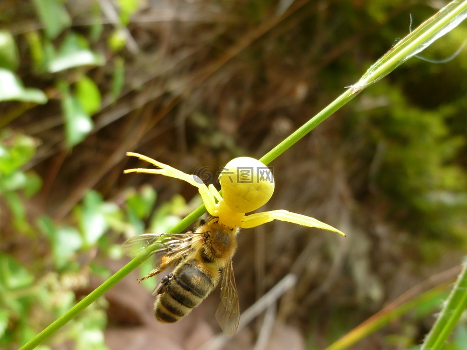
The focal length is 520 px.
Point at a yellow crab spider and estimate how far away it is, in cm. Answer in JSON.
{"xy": [237, 193], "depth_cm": 5.5}
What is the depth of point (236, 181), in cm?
5.4
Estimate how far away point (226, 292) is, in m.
0.069
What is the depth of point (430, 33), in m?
0.047
